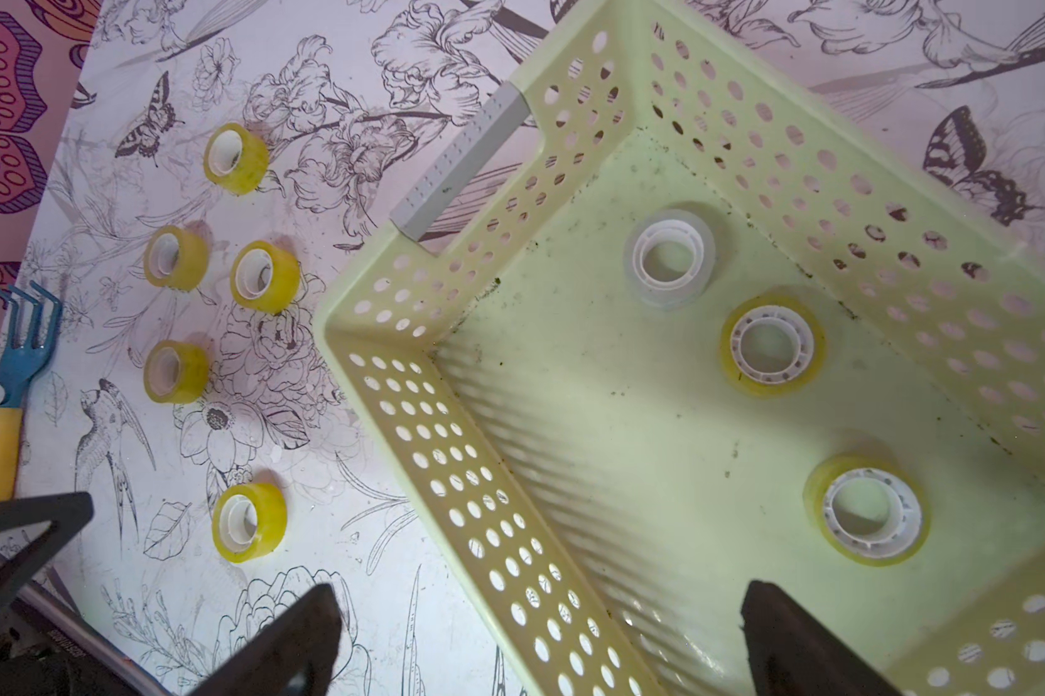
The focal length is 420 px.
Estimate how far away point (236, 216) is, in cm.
35.1
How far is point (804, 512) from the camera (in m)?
0.205
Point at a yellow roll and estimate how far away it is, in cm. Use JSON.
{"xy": [250, 508], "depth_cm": 31.0}
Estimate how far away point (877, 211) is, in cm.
15.5
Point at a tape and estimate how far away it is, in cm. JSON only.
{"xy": [267, 273], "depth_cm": 33.4}
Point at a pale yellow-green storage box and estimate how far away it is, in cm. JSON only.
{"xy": [601, 479], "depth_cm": 23.6}
